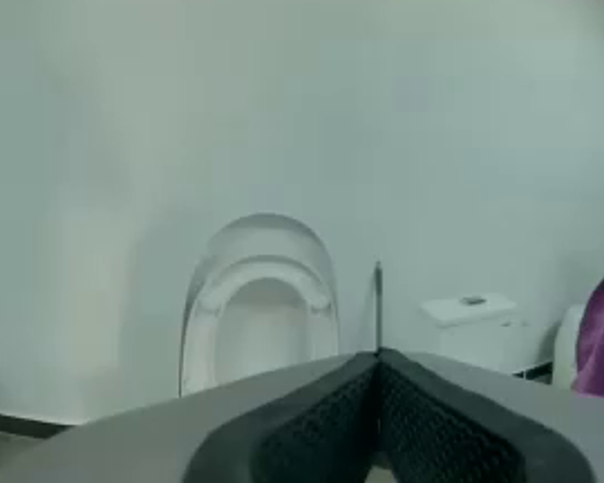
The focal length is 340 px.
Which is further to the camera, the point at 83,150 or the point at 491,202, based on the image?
the point at 491,202

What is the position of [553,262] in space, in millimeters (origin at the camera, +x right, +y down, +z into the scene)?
(1344, 161, 1545)

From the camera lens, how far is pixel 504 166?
1.322 metres

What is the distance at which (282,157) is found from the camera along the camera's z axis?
111.4 centimetres

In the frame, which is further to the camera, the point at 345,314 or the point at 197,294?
the point at 345,314

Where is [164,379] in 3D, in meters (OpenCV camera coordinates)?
(-0.505, 0.505, 1.223)

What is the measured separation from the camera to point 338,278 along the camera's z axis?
49.99 inches

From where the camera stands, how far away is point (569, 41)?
4.088ft

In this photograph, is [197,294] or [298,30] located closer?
[197,294]

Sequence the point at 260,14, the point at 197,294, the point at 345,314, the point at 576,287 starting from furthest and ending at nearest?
the point at 576,287, the point at 345,314, the point at 260,14, the point at 197,294

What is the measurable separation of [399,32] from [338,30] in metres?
0.244

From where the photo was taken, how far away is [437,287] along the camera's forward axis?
4.529ft

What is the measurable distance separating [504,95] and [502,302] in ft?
2.988

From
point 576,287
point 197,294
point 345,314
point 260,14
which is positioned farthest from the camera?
point 576,287

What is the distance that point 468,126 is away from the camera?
123.2 cm

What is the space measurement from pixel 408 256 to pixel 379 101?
615mm

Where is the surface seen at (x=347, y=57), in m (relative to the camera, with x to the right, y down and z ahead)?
(0.145, -0.642, 1.064)

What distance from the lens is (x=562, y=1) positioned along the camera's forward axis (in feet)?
3.866

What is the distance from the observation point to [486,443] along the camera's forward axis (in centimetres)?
6.4

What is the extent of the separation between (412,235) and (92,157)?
1155 millimetres

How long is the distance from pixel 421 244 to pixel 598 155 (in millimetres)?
1335

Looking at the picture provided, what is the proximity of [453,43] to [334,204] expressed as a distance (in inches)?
32.44

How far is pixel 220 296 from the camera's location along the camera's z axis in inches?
31.84
